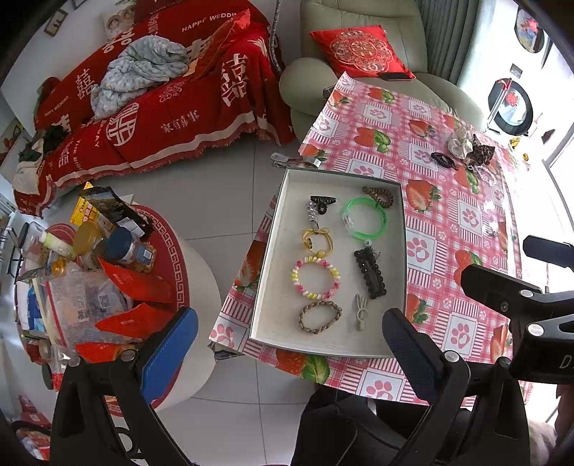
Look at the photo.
Question: Depth-wise, the spot at (x=126, y=177) or the white tray @ (x=273, y=286): which comes first?
Answer: The nearer one is the white tray @ (x=273, y=286).

Question: Seen from the camera, which is farther off, the spot at (x=204, y=313) or the spot at (x=244, y=227)?
Answer: The spot at (x=244, y=227) is further away.

Question: Quick one: depth of the spot at (x=174, y=107) in cm?
Answer: It's about 83.6 centimetres away.

Question: What's the straight distance from the spot at (x=174, y=107) over to the white tray @ (x=273, y=286) in cm?
Answer: About 105.5 centimetres.

Question: Checking: how far is the spot at (x=245, y=110) from my camera right now in cm?
Answer: It's 88.8 centimetres away.

Question: What is the direct line distance between the spot at (x=292, y=417) and the spot at (x=204, y=313) in cm?
Answer: I get 56.0 centimetres.

Question: The spot at (x=322, y=123) — depth in cm?
Answer: Somewhere near 46.8 centimetres.

Question: How far into the scene is the spot at (x=292, y=417), counting from the camera in cm?
Answer: About 68.8 centimetres.

